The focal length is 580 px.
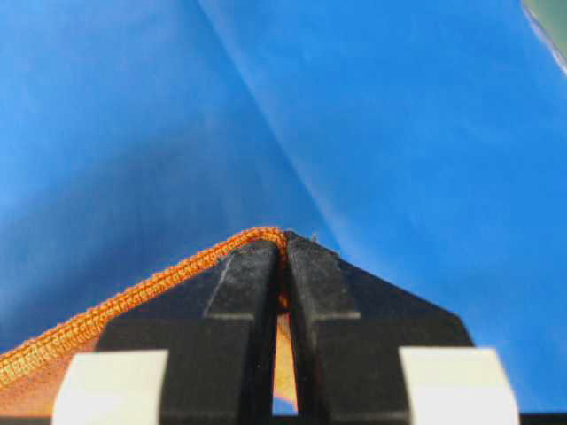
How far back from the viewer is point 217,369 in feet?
0.23

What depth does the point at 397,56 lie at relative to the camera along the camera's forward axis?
1.121 feet

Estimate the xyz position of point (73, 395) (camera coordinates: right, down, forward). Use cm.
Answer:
(-2.4, 2.0, 6.7)

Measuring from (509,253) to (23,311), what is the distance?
260 mm

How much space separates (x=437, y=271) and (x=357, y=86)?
0.12 metres

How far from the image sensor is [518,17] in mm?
347

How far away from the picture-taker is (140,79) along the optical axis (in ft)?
1.10

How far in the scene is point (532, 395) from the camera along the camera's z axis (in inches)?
11.54

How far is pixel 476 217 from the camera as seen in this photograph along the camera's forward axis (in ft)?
1.04

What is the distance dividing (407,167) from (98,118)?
0.18 meters

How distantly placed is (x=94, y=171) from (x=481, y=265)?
219 mm

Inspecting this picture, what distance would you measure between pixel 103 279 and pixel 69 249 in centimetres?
2.5

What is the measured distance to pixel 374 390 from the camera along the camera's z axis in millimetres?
68

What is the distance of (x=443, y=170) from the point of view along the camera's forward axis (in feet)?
1.06

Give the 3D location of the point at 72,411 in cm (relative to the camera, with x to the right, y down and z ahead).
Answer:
(-2.3, 2.1, 6.5)

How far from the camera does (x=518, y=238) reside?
0.31m

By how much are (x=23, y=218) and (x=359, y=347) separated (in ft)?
0.93

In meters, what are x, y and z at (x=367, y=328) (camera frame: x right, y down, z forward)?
(0.012, 0.015, 0.080)
